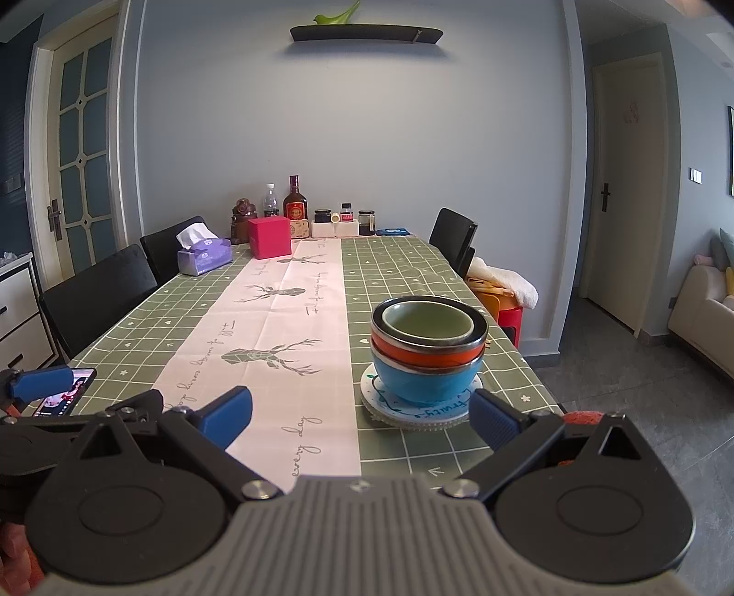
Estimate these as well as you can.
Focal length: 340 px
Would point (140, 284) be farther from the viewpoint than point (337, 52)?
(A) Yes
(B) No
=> B
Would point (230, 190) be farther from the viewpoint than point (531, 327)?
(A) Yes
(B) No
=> B
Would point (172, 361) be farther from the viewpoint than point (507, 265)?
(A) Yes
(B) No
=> B
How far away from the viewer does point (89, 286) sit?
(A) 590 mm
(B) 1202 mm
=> A
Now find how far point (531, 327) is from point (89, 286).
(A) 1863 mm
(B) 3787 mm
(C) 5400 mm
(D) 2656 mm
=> A
